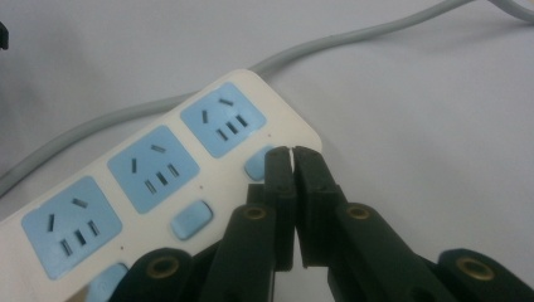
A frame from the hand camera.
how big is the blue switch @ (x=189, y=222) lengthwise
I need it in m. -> 0.018 meters
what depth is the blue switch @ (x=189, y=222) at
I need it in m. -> 0.122 meters
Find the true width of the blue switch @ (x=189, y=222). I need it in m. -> 0.011 meters
